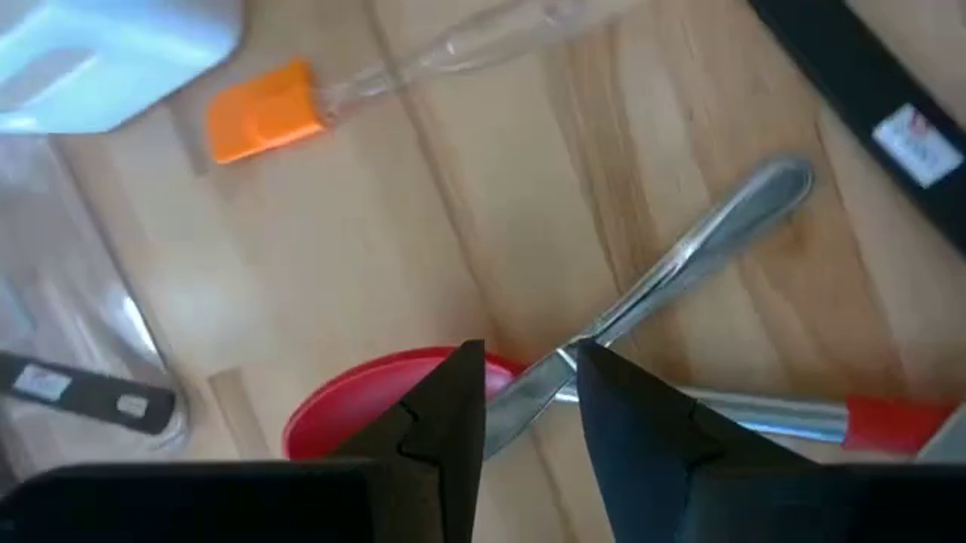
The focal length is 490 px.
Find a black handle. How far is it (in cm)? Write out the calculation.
Location: (115, 400)
Edges: (79, 413), (89, 372)
Apparent size = √((89 - 79)² + (413 - 372)²) = 42 px
Physical size ≈ 2.1 cm
Distance from the camera = focal length · physical size / apparent size = 490 · 2.1 / 42 = 24.5 cm
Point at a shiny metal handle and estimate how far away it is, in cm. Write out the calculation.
Location: (766, 198)
Edges: (681, 239), (710, 271)
Apparent size = √((710 - 681)² + (271 - 239)²) = 43 px
Physical size ≈ 1.6 cm
Distance from the camera = focal length · physical size / apparent size = 490 · 1.6 / 43 = 18.2 cm
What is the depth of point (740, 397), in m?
0.192
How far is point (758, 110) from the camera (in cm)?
17.5
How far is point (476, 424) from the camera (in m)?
0.085
